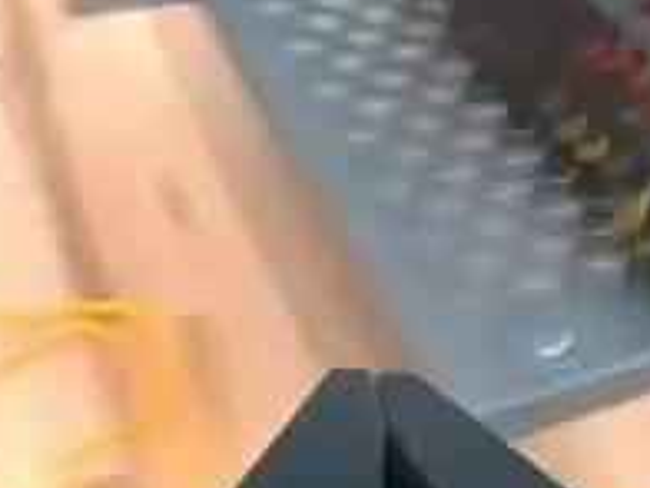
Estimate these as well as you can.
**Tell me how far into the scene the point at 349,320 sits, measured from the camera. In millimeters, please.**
372 mm

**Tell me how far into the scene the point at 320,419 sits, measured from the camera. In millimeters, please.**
92 mm

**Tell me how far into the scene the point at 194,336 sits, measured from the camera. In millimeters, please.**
358 mm

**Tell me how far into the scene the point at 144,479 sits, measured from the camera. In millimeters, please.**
321 mm

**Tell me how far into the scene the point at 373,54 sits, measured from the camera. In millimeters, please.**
251 mm

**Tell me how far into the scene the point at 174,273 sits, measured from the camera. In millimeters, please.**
375 mm

